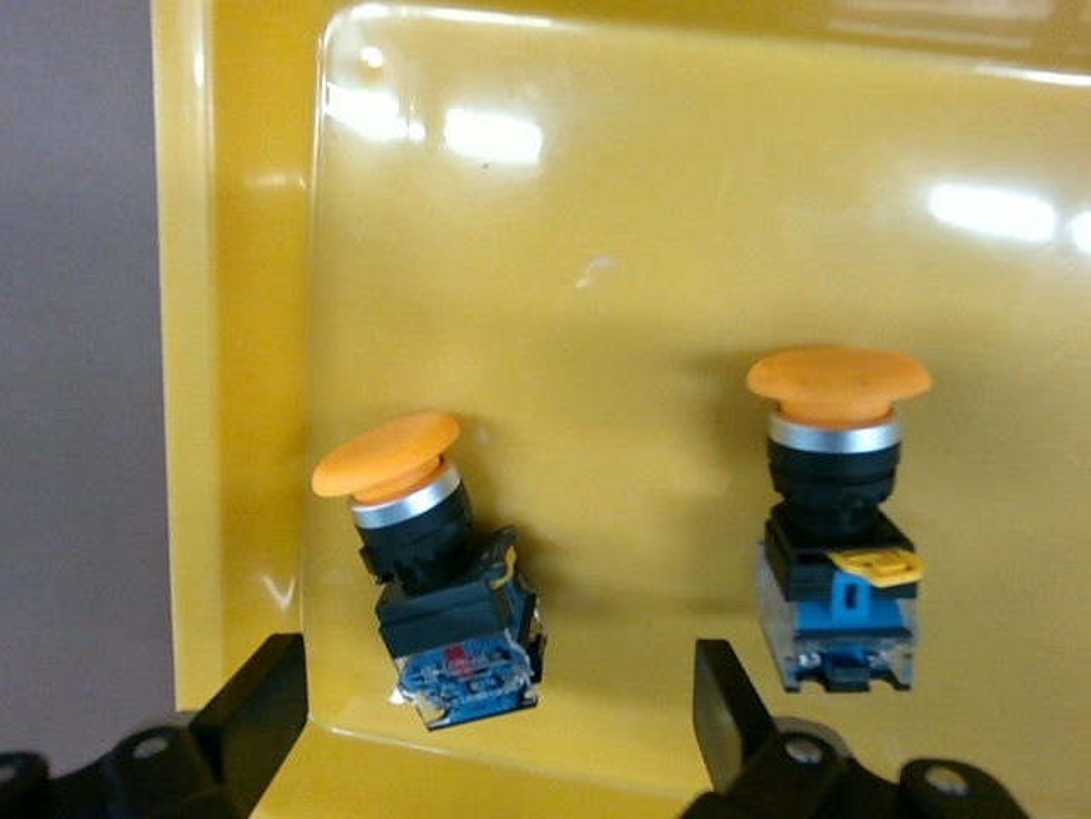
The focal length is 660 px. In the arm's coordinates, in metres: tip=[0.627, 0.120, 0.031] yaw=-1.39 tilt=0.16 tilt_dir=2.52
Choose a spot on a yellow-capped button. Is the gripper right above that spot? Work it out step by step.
Yellow-capped button: at (384, 464)
Where the gripper would land: (509, 640)
Offset right in the picture ≈ -0.028 m
Offset up in the picture ≈ 0.047 m
Picture right, in the arm's axes = (cos(yaw), sin(yaw)) = (cos(-1.39), sin(-1.39)) = (0.180, -0.984)
Picture up, in the arm's axes = (-sin(yaw), cos(yaw)) = (0.984, 0.180)
Move = offset right × picture right + offset up × picture up = -0.028 × (0.180, -0.984) + 0.047 × (0.984, 0.180) = (0.041, 0.036) m
Goal = tip + move = (0.627, 0.120) + (0.041, 0.036) = (0.668, 0.156) m
Length of the move = √(0.041² + 0.036²) = 0.055 m
Lined up (within 0.02 m)? 0.055 ≥ 0.02, so no
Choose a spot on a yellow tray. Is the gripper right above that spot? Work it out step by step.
Yellow tray: at (536, 220)
Where the gripper would land: (509, 640)
Offset right in the picture ≈ 0.006 m
Offset up in the picture ≈ 0.105 m
Picture right, in the arm's axes = (cos(yaw), sin(yaw)) = (cos(-1.39), sin(-1.39)) = (0.180, -0.984)
Picture up, in the arm's axes = (-sin(yaw), cos(yaw)) = (0.984, 0.180)
Move = offset right × picture right + offset up × picture up = 0.006 × (0.180, -0.984) + 0.105 × (0.984, 0.180) = (0.104, 0.013) m
Goal = tip + move = (0.627, 0.120) + (0.104, 0.013) = (0.731, 0.133) m
Length of the move = √(0.104² + 0.013²) = 0.105 m
Lined up (within 0.02 m)? 0.105 ≥ 0.02, so no
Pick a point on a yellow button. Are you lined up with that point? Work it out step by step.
Yellow button: at (883, 567)
Where the gripper would land: (509, 640)
Offset right in the picture ≈ 0.085 m
Offset up in the picture ≈ 0.028 m
Picture right, in the arm's axes = (cos(yaw), sin(yaw)) = (cos(-1.39), sin(-1.39)) = (0.180, -0.984)
Picture up, in the arm's axes = (-sin(yaw), cos(yaw)) = (0.984, 0.180)
Move = offset right × picture right + offset up × picture up = 0.085 × (0.180, -0.984) + 0.028 × (0.984, 0.180) = (0.043, -0.079) m
Goal = tip + move = (0.627, 0.120) + (0.043, -0.079) = (0.670, 0.041) m
Length of the move = √(0.043² + (-0.079)²) = 0.090 m
Lined up (within 0.02 m)? 0.090 ≥ 0.02, so no
